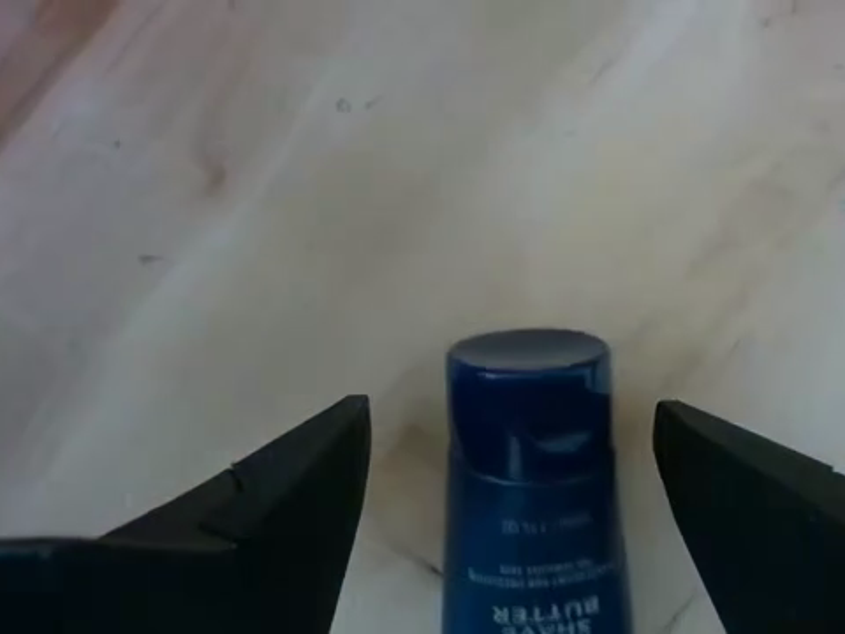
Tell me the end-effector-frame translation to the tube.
0.0 centimetres to the right, then 0.1 centimetres down, then 1.7 centimetres back
